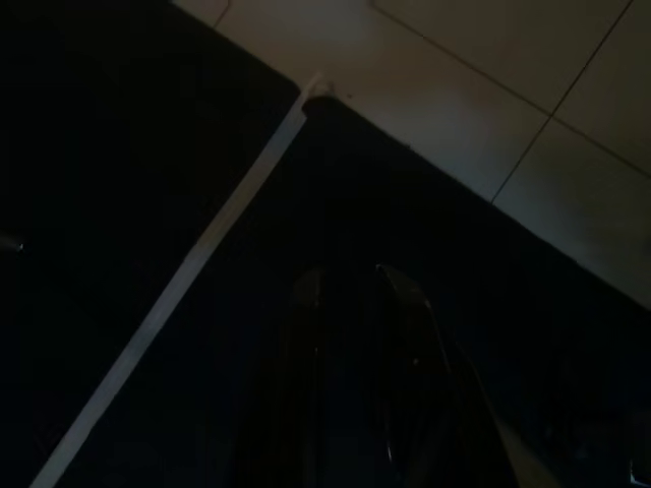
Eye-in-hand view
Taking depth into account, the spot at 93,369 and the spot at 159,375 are 115 mm apart.
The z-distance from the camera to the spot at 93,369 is 681 mm.
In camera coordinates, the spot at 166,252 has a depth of 692 mm.
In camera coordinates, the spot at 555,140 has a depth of 684 mm.
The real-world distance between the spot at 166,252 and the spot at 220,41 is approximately 385 mm.
